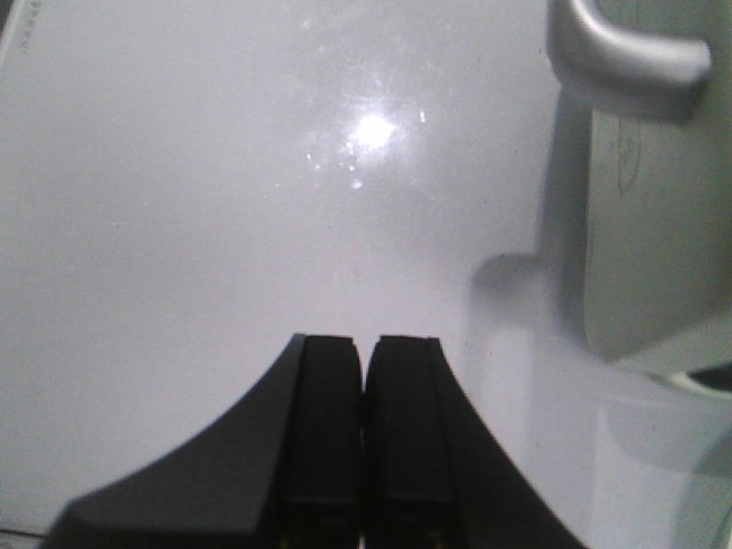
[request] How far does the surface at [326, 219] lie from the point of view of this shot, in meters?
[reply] ~0.374 meters.
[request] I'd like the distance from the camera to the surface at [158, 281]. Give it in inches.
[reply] ~14.2 inches.
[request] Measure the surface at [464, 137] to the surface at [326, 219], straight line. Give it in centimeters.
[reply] ~11.3 centimeters.
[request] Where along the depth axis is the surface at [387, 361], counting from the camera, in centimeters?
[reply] ~10.5 centimeters.
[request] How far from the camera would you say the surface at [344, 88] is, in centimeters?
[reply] ~40.2 centimeters.
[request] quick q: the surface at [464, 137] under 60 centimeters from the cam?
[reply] Yep.
